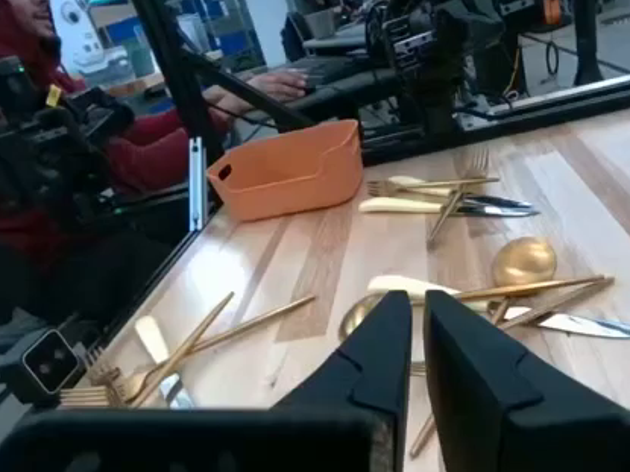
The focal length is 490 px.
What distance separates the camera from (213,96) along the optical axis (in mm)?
845

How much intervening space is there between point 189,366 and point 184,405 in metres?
0.050

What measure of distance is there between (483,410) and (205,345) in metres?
0.402

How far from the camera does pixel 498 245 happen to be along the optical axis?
0.444 m

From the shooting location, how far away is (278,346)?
0.418 meters

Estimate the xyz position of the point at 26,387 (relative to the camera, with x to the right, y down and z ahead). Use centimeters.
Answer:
(-23.9, 12.7, 44.3)

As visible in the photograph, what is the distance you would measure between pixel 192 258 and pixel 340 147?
232 millimetres

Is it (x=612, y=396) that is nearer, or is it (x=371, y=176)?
(x=612, y=396)

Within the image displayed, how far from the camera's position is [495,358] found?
0.071 meters

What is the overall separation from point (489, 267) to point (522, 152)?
0.872 feet

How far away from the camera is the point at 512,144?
64.4 cm

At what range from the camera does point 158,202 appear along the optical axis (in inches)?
33.33

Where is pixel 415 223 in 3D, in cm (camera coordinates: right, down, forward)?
(11.1, -1.3, 53.3)

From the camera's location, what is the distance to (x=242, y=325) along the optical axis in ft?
1.489

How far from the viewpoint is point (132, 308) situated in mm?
562

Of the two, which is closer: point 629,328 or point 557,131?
point 629,328

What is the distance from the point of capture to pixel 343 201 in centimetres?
64.9

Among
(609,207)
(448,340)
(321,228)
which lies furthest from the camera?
(321,228)

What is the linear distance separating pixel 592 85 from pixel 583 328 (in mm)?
549

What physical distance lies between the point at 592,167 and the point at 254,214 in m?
0.429

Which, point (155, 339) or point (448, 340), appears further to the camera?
point (155, 339)

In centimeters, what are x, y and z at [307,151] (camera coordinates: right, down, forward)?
(-0.9, -12.9, 74.9)

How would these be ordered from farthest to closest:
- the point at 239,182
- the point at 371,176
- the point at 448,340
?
the point at 239,182 > the point at 371,176 > the point at 448,340
